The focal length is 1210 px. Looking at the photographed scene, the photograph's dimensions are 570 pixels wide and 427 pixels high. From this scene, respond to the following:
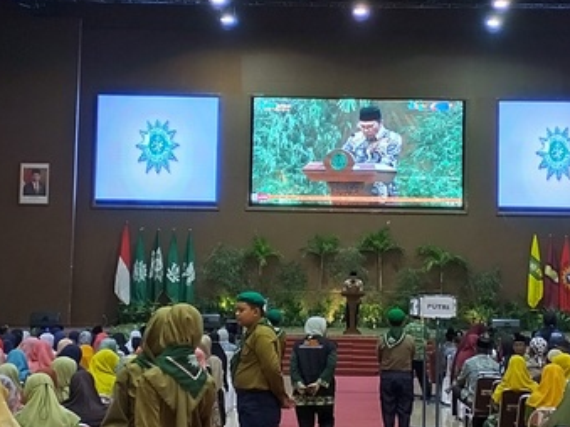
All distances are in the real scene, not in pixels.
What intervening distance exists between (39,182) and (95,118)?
1.71 metres

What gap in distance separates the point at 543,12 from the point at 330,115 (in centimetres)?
498

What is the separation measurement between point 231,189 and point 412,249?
3911 mm

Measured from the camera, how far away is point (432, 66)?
25.0 meters

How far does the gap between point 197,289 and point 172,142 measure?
3079mm

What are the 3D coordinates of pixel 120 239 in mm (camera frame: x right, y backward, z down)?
(-3325, -24821, 525)

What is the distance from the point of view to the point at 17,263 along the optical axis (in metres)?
24.9

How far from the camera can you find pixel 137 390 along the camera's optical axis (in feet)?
15.4

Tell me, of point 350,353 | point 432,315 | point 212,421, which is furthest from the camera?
point 350,353

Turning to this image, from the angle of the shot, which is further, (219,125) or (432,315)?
(219,125)

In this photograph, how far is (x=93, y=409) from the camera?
764 centimetres

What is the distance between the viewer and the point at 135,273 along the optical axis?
80.3 ft

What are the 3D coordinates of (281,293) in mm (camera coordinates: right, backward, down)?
(-55, -24302, 1597)

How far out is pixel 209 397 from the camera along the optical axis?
4.85 meters

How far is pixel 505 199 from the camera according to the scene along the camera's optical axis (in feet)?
80.4

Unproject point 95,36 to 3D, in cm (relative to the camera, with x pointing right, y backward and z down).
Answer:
(-392, -2532, -368)

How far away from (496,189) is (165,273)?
6916 millimetres

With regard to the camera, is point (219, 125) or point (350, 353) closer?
point (350, 353)

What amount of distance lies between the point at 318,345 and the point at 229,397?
626 cm

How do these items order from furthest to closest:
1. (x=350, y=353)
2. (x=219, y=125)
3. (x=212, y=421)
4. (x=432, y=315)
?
1. (x=219, y=125)
2. (x=350, y=353)
3. (x=432, y=315)
4. (x=212, y=421)

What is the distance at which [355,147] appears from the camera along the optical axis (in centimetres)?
2470

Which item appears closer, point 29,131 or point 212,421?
point 212,421

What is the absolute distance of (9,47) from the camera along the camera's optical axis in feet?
82.5
